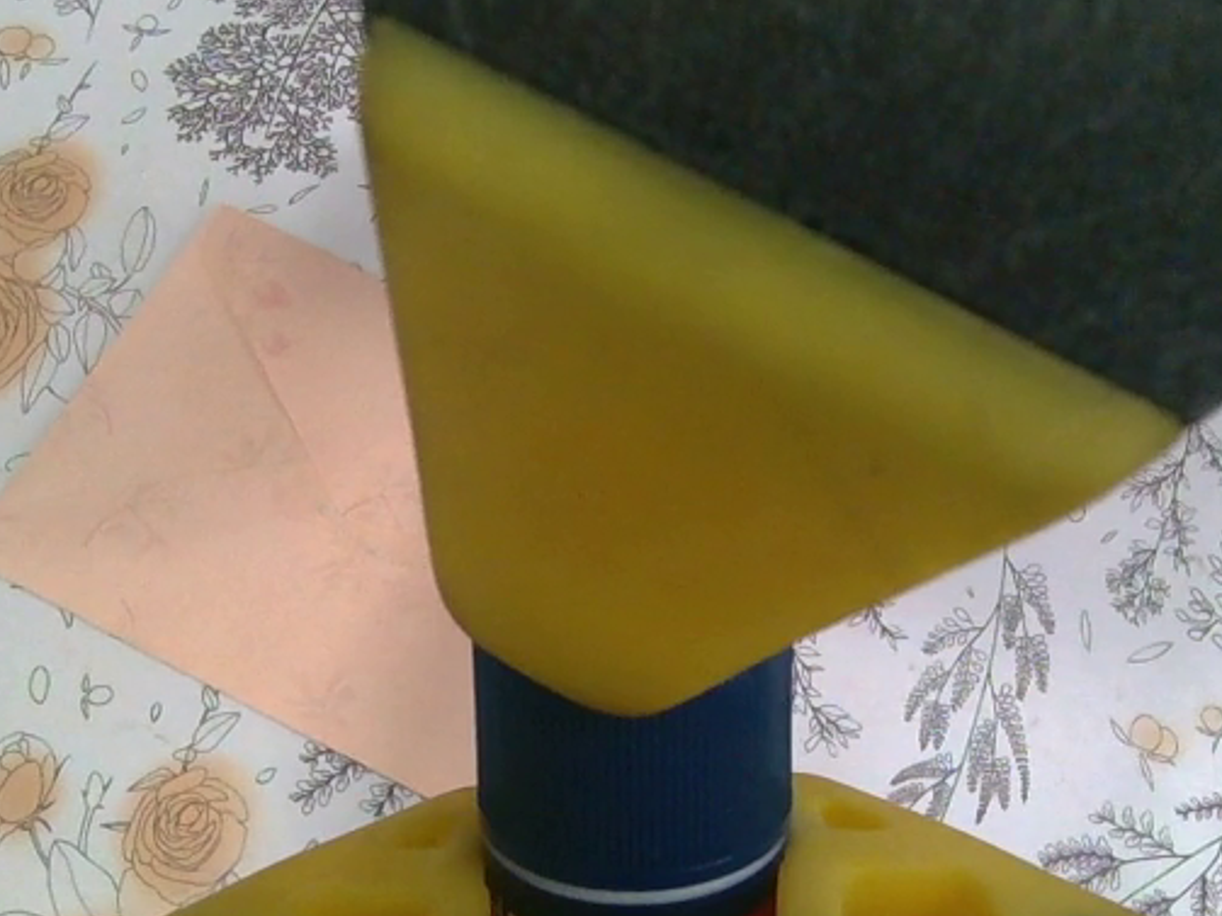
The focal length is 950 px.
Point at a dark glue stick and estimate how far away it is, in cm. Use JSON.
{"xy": [632, 832], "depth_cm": 6.6}
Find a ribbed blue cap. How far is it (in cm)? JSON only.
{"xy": [593, 798], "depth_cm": 6.6}
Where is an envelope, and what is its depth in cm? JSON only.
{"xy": [215, 506], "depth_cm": 23.3}
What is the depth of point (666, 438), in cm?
4.0
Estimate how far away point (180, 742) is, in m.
0.22
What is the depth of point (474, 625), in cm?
6.1
